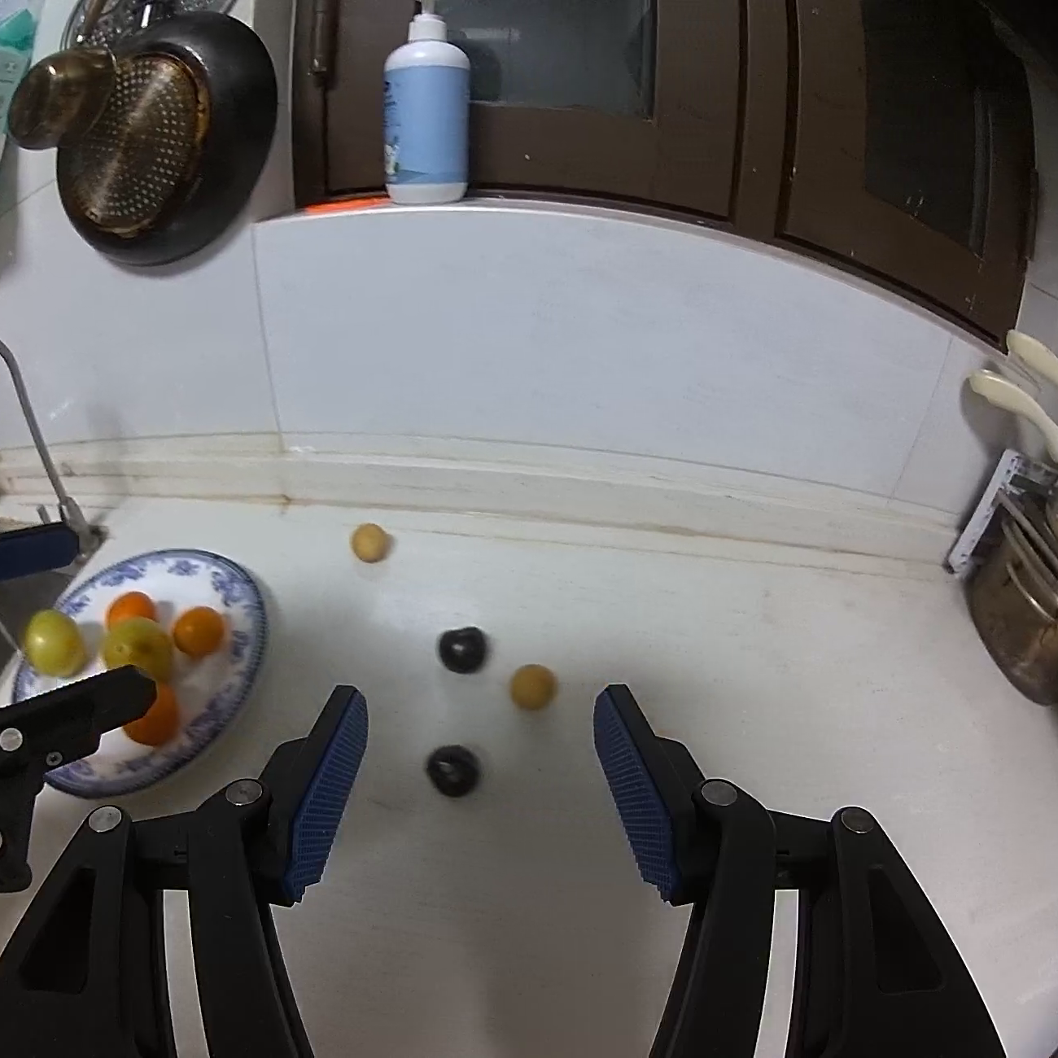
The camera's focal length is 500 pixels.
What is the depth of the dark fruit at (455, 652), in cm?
29.0
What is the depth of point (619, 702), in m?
0.106
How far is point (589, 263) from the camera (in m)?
0.293
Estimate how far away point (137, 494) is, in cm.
44.0
